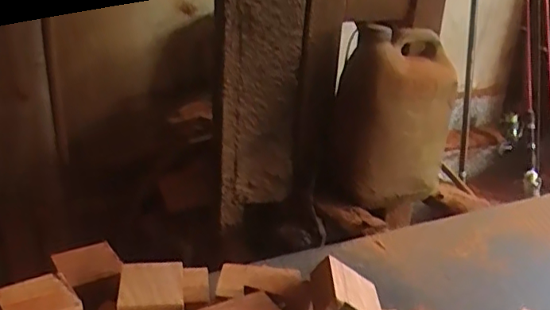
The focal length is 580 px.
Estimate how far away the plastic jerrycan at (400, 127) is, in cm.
92.2
